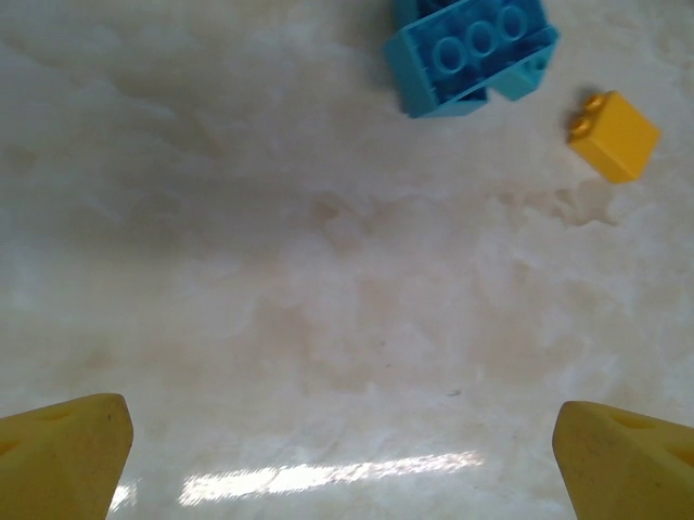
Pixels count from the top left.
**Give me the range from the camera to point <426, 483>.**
8 in

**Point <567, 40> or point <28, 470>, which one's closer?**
point <28, 470>

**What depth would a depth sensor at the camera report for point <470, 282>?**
8 in

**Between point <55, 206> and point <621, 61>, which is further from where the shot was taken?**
point <621, 61>

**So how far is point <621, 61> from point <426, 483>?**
10 in

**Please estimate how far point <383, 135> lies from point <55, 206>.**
6 in

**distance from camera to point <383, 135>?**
8 in

